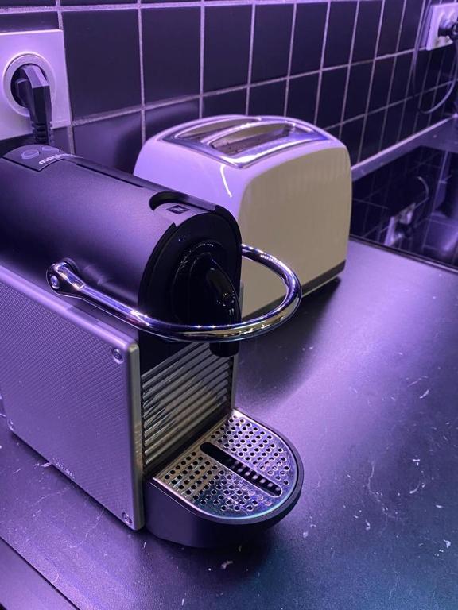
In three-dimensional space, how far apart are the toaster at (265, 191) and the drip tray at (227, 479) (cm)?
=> The distance separating the toaster at (265, 191) and the drip tray at (227, 479) is roughly 28.6 centimeters.
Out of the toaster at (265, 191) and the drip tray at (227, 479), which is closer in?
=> In the comparison between the toaster at (265, 191) and the drip tray at (227, 479), the closer to the camera is the drip tray.
